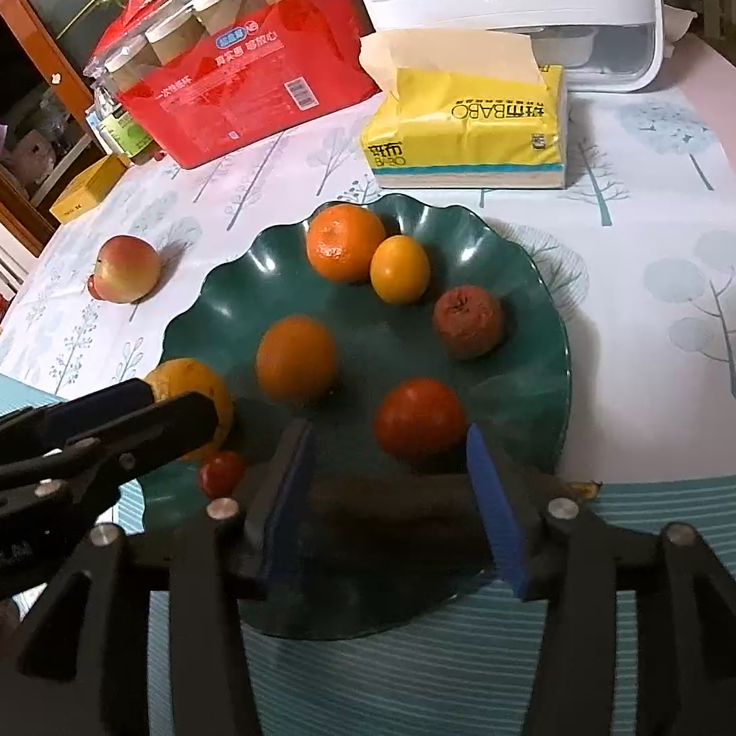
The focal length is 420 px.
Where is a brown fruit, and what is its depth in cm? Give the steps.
Location: (470, 323)
Edges: (457, 287), (480, 356)
Size in the image = sqrt((480 - 457)**2 + (356 - 287)**2) = 73 px
True size ~ 3.2 cm
Distance from the camera = focal length * true size / size in the image = 420 * 3.2 / 73 = 18.4 cm
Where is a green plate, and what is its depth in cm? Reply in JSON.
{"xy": [364, 578], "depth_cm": 13.5}
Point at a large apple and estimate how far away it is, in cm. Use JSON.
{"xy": [127, 262], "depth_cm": 30.6}
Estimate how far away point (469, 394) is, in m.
0.18
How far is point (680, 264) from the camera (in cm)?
18.3
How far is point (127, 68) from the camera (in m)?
0.33
